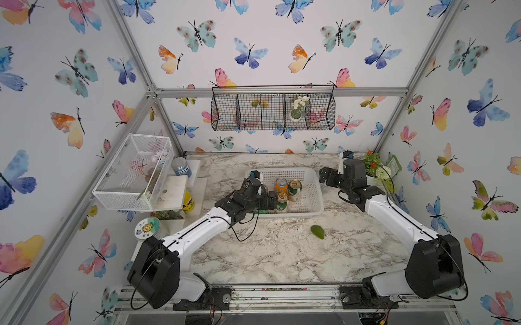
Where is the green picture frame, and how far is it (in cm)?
(394, 163), 110.4 cm
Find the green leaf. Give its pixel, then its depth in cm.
(318, 232), 91.1 cm
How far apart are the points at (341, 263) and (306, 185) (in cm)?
38.9
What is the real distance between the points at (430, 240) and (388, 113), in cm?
81.2
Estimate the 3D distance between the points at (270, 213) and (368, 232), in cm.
45.2
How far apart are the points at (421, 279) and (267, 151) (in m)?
0.958
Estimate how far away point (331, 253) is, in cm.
86.2
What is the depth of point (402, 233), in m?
0.489
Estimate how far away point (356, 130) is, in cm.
113.8
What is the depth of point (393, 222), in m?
0.517
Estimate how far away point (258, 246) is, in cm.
88.1
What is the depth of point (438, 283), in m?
0.426
